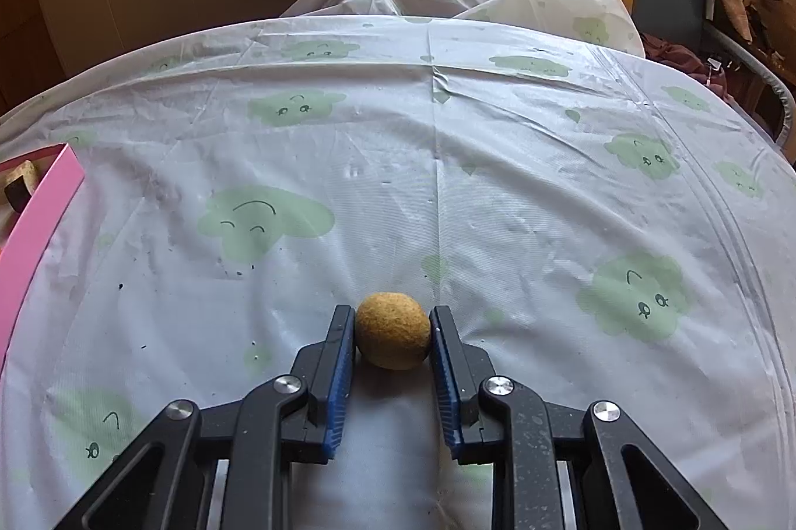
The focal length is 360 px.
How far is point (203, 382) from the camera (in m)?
0.107
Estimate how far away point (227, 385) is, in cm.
10.7
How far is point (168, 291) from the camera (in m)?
0.132
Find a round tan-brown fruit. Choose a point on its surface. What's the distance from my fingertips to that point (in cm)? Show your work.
Where the fingertips would meet: at (393, 322), depth: about 12.9 cm
Round tan-brown fruit: at (393, 337), depth: about 10.3 cm
Forward = object depth - fingertip depth = 10.3 - 12.9 = -2.6 cm
Right of the fingertips: about 0.0 cm
Down from the fingertips: about -0.3 cm
Distance = sqrt(forward^2 + right^2 + down^2) = sqrt((-2.6)^2 + 0.0^2 + (-0.3)^2) = 2.6 cm
